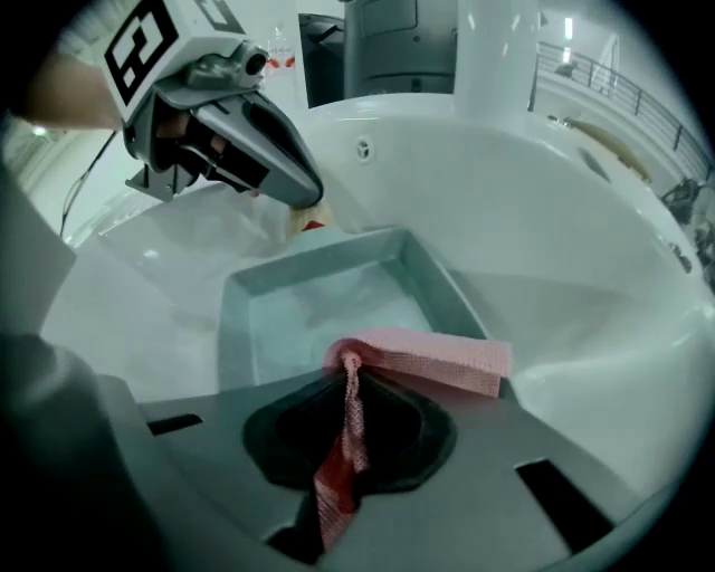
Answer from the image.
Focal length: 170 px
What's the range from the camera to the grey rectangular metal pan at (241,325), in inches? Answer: 4.5in
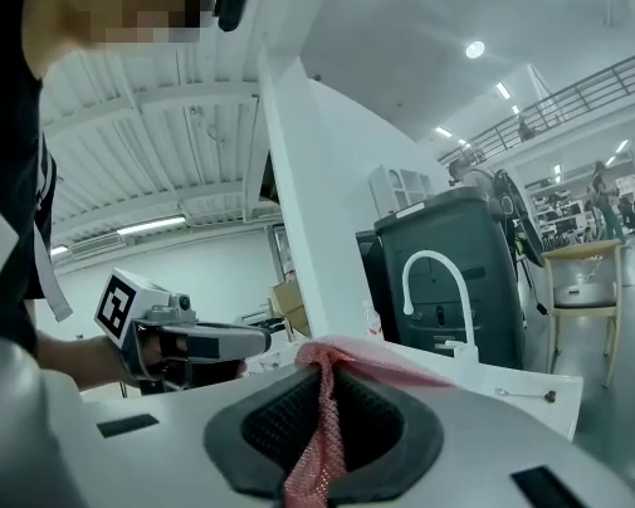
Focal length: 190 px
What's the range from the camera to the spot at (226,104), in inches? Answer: 60.8in
